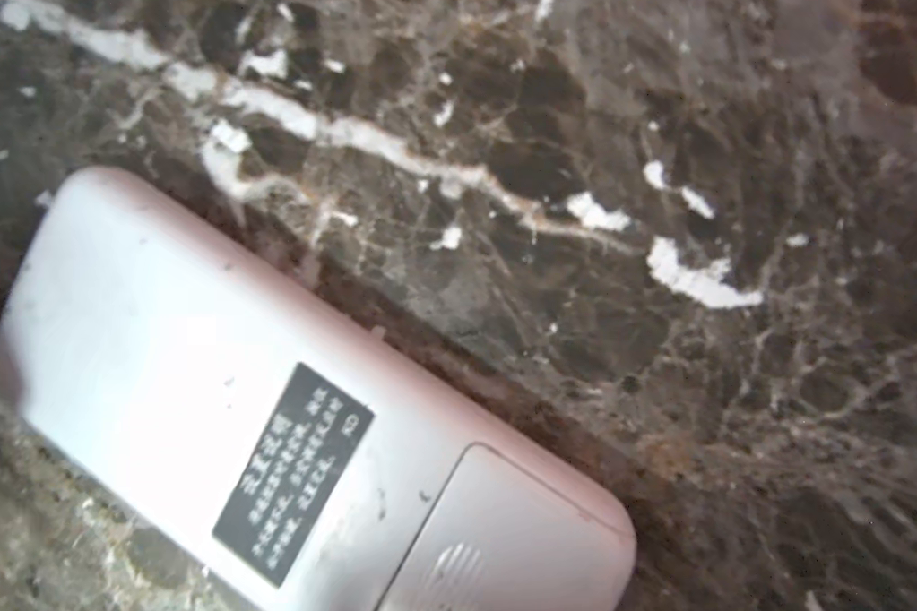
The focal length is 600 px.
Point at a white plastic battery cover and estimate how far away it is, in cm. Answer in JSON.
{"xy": [448, 574], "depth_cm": 10.8}
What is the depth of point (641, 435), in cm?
11.6
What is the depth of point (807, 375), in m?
0.110
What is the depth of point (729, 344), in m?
0.112
